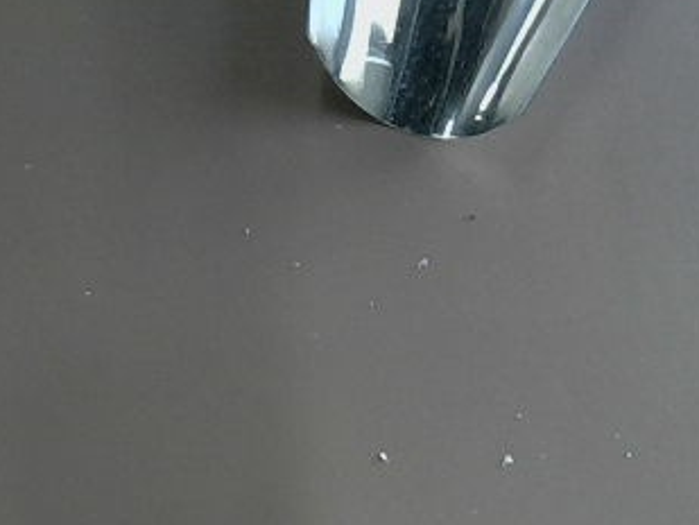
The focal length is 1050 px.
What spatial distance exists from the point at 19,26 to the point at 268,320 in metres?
0.121

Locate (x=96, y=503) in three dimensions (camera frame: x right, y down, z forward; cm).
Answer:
(-8.1, 7.7, 33.6)

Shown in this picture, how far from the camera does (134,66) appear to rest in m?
0.342

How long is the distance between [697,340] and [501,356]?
0.204 ft

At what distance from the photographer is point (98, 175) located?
34.1cm

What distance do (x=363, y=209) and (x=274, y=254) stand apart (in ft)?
0.103

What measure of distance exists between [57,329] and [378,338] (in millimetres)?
102

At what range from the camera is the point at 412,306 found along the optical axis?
0.331 meters

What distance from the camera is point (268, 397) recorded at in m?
0.333

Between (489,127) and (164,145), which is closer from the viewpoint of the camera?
(489,127)

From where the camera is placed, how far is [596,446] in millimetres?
323

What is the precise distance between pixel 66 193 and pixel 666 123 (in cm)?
19.0

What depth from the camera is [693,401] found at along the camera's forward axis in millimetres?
322

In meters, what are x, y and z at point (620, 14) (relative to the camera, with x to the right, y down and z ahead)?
(0.085, -0.077, 0.330)

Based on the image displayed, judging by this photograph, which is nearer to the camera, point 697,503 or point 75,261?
point 697,503

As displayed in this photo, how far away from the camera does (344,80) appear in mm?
320

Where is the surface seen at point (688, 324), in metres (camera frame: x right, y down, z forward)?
(0.107, 0.019, 0.323)

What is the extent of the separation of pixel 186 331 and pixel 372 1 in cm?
11.6

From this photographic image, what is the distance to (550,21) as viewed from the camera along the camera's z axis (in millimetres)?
309

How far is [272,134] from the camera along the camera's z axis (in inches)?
13.28
